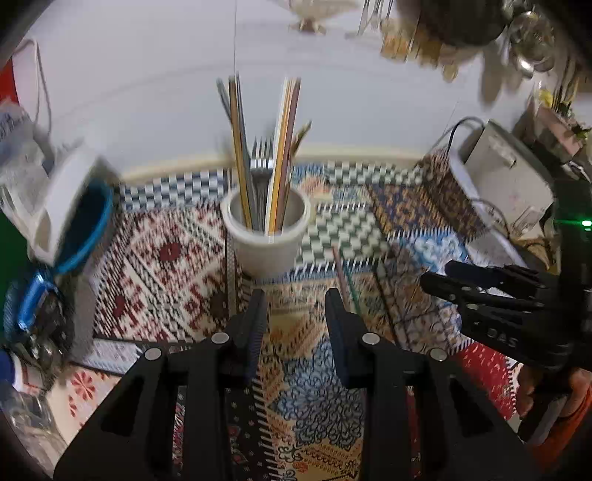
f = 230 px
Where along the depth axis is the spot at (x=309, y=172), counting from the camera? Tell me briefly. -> 38.2 cm, roughly.
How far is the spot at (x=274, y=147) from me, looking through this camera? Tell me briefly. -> Looks like 23.3 cm.
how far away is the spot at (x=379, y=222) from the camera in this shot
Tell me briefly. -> Roughly 35.1 cm from the viewpoint.
